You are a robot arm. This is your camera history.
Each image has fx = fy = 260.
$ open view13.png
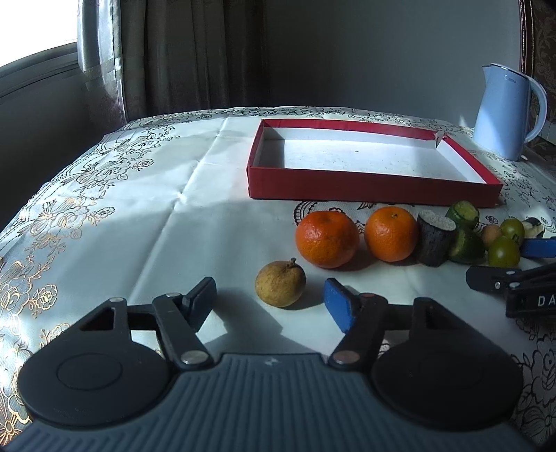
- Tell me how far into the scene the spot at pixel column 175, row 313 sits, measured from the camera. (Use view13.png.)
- 85 millimeters.
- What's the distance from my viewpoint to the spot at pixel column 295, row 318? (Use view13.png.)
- 148 millimeters.
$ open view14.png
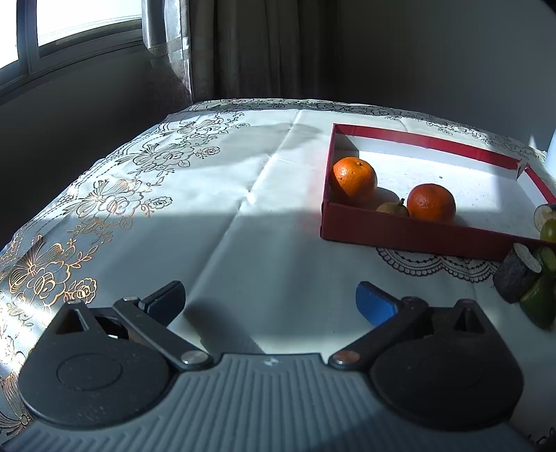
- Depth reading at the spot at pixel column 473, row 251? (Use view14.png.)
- 162 millimeters.
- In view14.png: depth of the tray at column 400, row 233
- 171 millimeters.
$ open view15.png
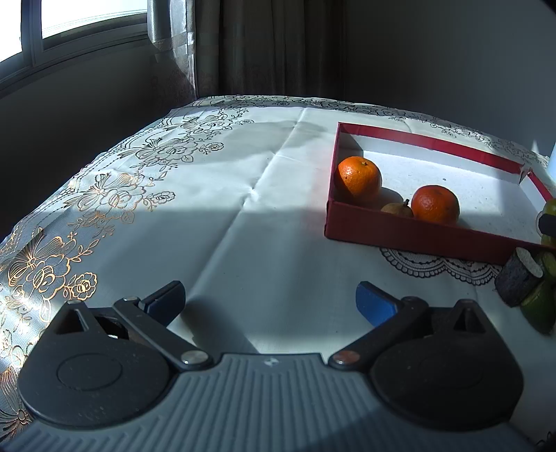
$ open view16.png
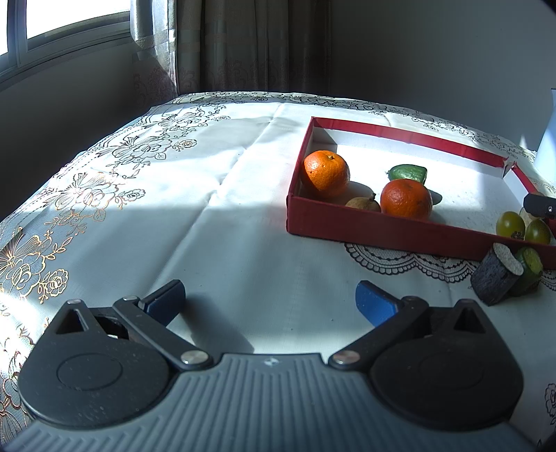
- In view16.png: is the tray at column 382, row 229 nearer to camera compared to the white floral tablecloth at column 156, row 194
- Yes.
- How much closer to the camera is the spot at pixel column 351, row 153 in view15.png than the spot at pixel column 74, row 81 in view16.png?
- 170 millimeters.
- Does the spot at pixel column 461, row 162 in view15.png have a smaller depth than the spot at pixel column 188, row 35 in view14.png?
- Yes.
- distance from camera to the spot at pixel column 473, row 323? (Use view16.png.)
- 70 millimeters.
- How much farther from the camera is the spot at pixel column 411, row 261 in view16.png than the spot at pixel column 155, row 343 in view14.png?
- 106 millimeters.
